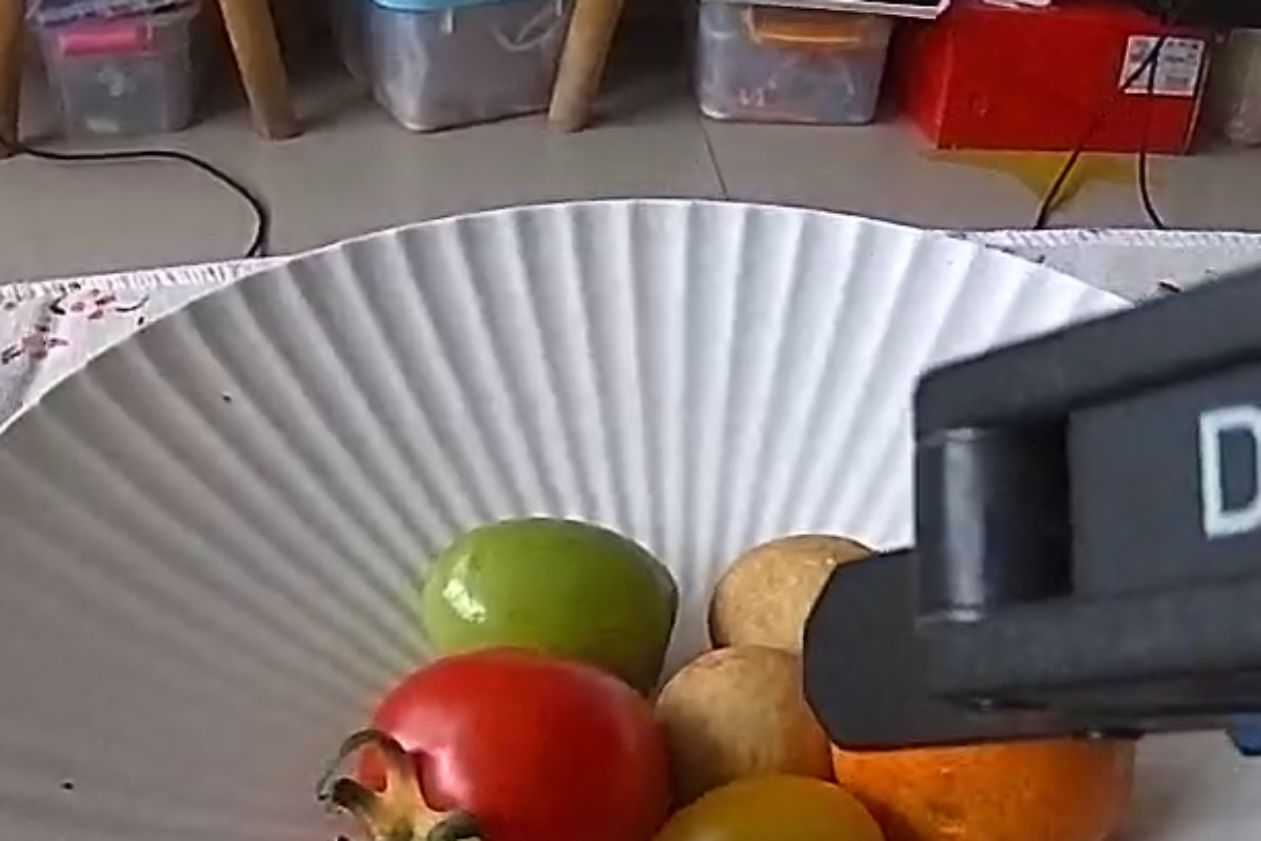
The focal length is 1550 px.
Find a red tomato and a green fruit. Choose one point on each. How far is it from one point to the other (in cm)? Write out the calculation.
Red tomato: pixel (510, 777), depth ≈ 17.2 cm
Green fruit: pixel (568, 591), depth ≈ 20.3 cm
Offset in the image plane ≈ 2.1 cm
Depth offset = 20.3 - 17.2 = 3.1 cm
Distance = √(offset in the image plane² + depth offset²) = √(2.1² + 3.1²) = 3.7 cm
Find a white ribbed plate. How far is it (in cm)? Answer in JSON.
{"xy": [119, 655], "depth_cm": 19.1}
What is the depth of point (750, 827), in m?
0.174
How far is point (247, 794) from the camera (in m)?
0.187
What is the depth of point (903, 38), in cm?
118.5
